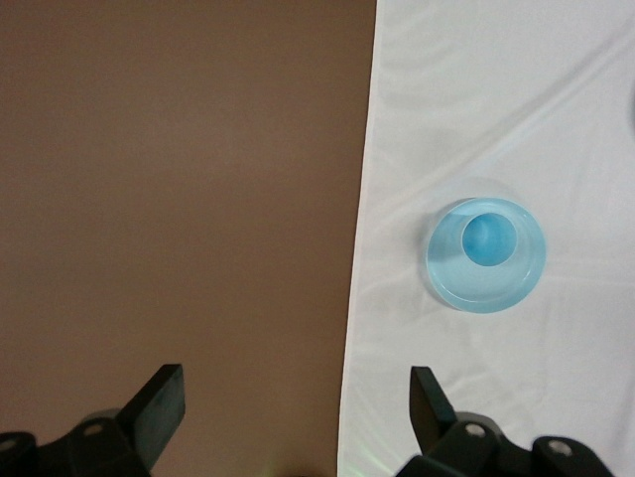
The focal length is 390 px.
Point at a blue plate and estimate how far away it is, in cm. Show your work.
Position in the image: (486, 255)
Opposite edges: (426, 255), (545, 255)
Size in the image = 545 - 426 = 119 px
Actual size ≈ 18.6 cm
Depth = focal length * actual size / size in the image = 390 * 18.6 / 119 = 61.0 cm
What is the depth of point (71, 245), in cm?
63.5
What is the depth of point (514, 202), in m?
0.592
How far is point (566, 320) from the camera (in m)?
0.616
